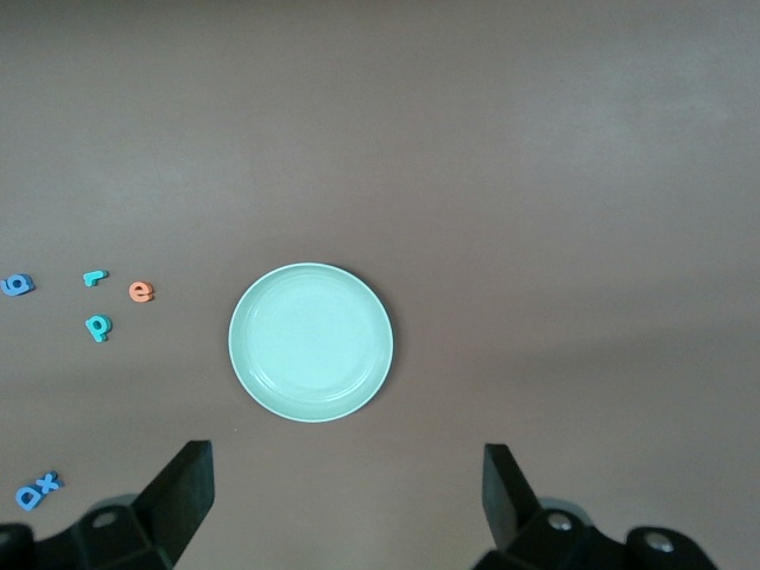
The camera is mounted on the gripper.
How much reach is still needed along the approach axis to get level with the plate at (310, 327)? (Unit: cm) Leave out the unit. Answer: 40.8
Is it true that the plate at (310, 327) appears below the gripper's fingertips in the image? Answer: no
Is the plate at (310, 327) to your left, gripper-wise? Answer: yes
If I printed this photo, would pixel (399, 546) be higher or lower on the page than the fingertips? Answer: lower
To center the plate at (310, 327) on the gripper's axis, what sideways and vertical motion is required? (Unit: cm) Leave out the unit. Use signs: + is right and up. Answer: [-7.6, -3.8]
